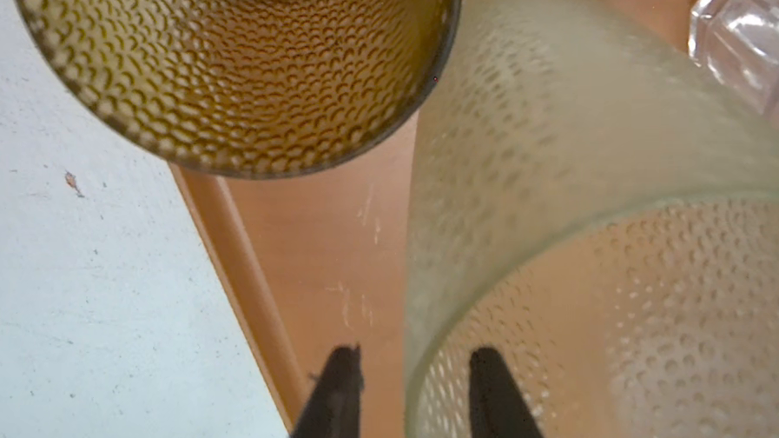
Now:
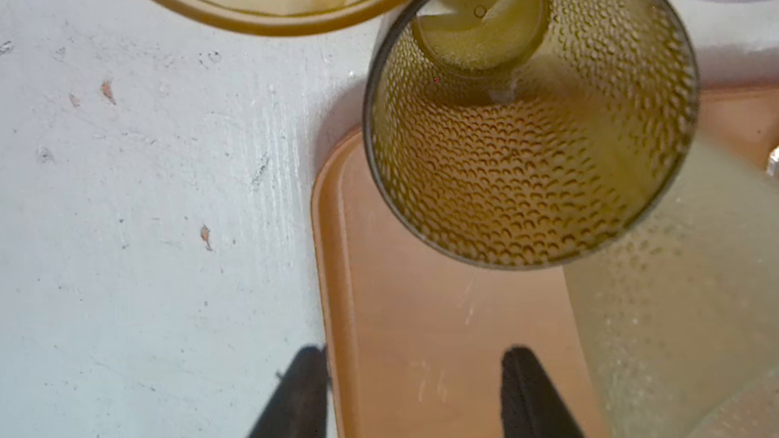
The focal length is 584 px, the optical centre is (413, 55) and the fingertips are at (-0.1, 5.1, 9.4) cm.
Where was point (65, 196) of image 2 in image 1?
out of view
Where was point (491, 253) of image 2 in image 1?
[263, 160]
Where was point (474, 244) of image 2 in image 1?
[241, 152]
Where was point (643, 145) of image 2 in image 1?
[437, 1]
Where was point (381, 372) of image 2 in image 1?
[296, 300]
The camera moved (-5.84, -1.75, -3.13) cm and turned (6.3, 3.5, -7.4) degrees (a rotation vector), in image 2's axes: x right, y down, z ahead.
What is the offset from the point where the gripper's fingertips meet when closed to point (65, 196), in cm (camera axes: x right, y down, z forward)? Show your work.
Same point in image 1: out of view, so can't triangulate
Estimated depth ≈ 21.5 cm
Right of the camera ≈ -12.8 cm
Down from the camera ≈ 4.9 cm
From the fingertips = (right, down, depth) − fingertips = (-12.8, 4.9, 21.5) − (-0.1, 5.1, 9.4) = (-12.7, -0.2, 12.1) cm
Between the fingers? no
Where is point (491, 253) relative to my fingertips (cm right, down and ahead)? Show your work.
Same point in image 1: (263, 160)
Lens distortion: small
Corrected for the turn = (263, 160) rotated by (-6.3, -3.5, 7.4) degrees = (203, 207)
Disparity in x = 203 − 491 = -288 px
Pixels from centre = 203 − 413 = -210 px
Depth = (focal length × move right − pixels from centre × move ahead) / disparity = (584 × (-5.84) − (-210) × (-3.13)) / (-288) = (-3410.56 − 657.3) / (-288) = -4067.86 / (-288) = 14.1 cm
Right of the camera ≈ 1.9 cm
Down from the camera ≈ 4.5 cm
From the fingertips = (right, down, depth) − fingertips = (1.9, 4.5, 14.1) − (-0.1, 5.1, 9.4) = (2.0, -0.6, 4.7) cm
Between the fingers? no
